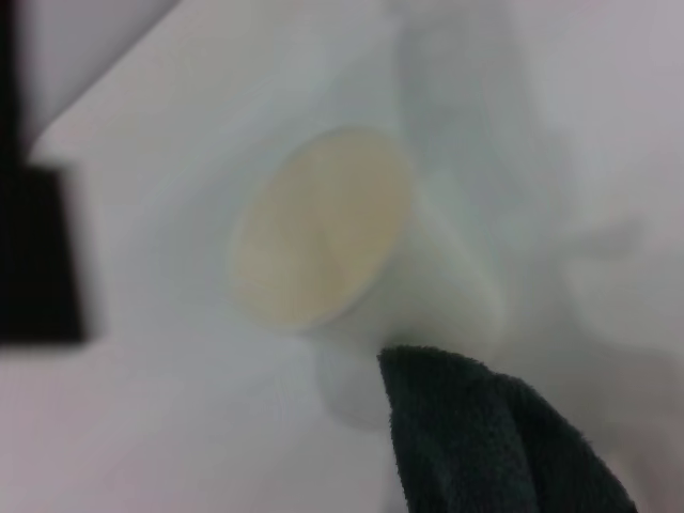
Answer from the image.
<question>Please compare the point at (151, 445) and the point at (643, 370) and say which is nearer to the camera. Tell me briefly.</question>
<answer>The point at (643, 370).</answer>
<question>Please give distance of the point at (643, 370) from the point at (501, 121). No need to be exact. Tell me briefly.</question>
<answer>About 13 centimeters, straight-line.</answer>
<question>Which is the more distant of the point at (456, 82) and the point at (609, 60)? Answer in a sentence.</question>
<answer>The point at (456, 82) is farther.</answer>
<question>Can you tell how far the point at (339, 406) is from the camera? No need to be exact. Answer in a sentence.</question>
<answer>I'd say 27 centimeters.</answer>
